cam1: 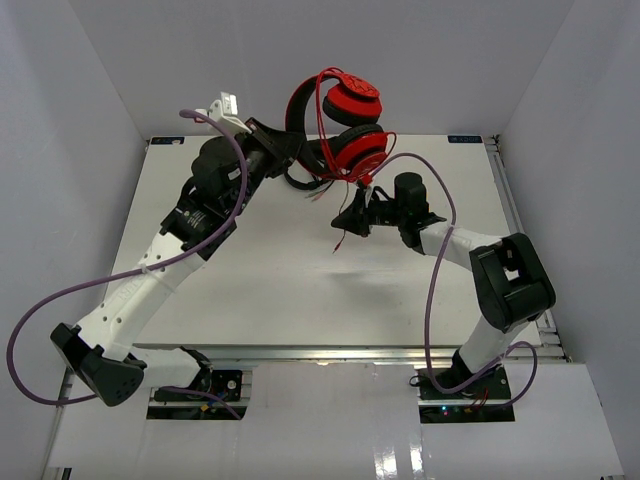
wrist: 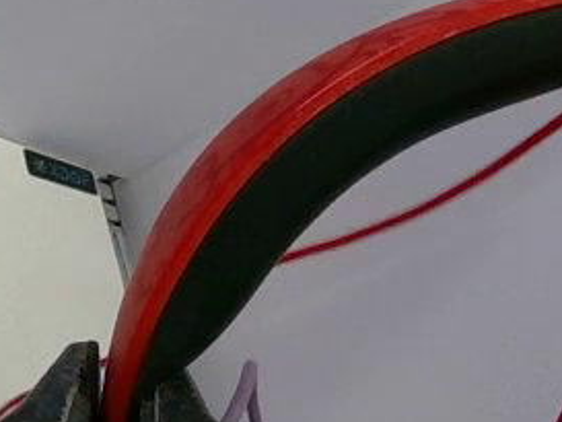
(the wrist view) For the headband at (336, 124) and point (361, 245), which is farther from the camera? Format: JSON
{"estimate": "point (361, 245)"}

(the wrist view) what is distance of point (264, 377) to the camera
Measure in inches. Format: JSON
{"estimate_in": 33.9}

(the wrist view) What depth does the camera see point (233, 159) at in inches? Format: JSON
{"estimate_in": 4.4}

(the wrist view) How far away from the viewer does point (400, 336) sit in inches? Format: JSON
{"estimate_in": 31.5}

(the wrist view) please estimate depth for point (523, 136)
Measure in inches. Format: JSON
{"estimate_in": 31.0}

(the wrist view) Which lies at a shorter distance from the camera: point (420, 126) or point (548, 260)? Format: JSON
{"estimate": "point (420, 126)"}

